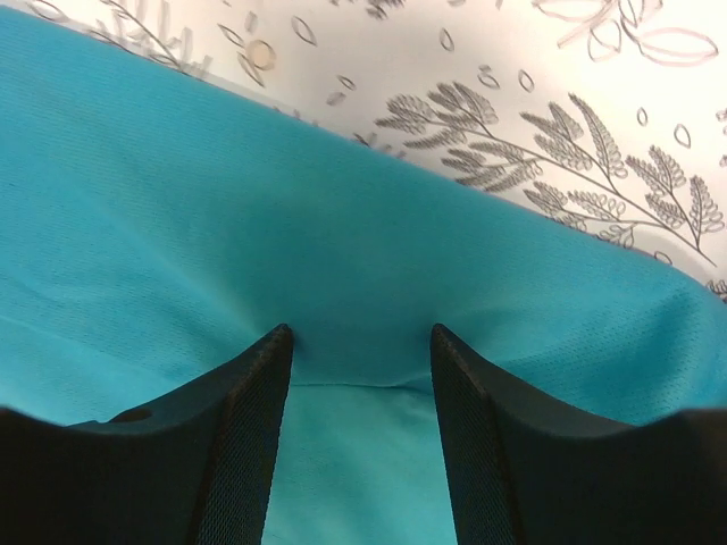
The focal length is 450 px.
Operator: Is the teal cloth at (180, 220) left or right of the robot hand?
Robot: Left.
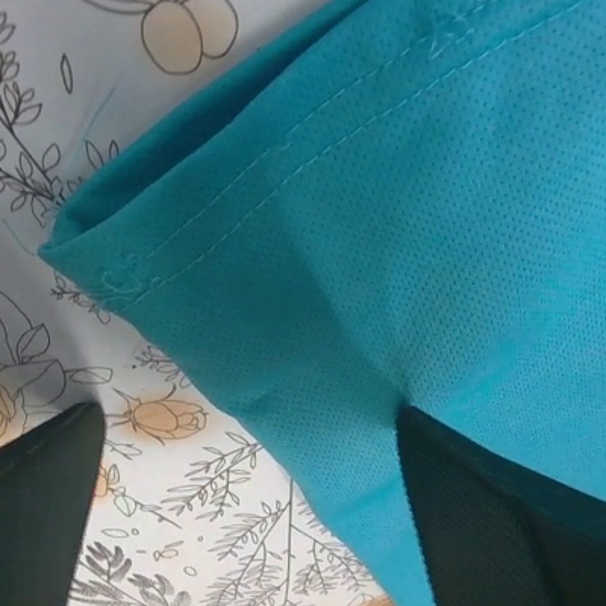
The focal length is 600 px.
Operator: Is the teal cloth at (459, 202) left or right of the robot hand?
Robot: Right.
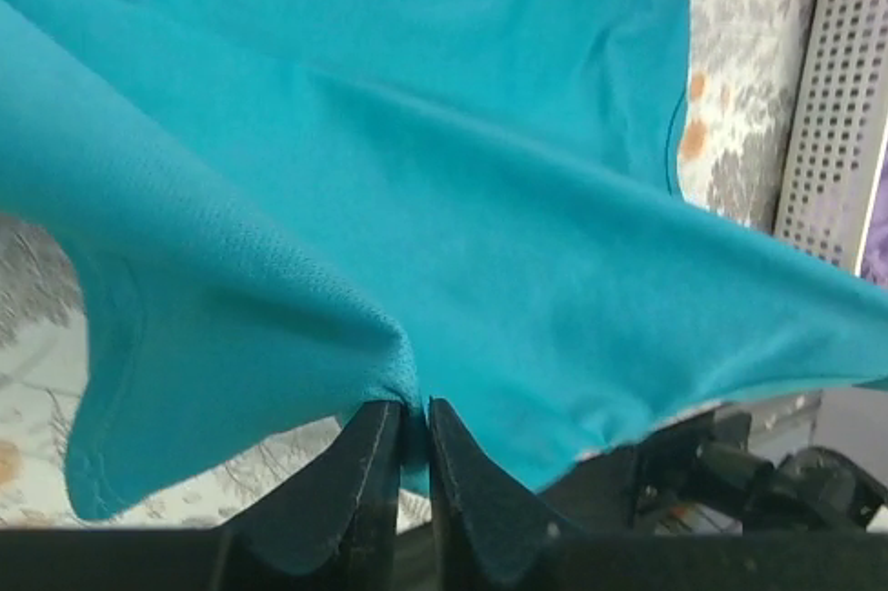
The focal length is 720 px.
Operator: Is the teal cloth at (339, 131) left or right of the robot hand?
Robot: Left.
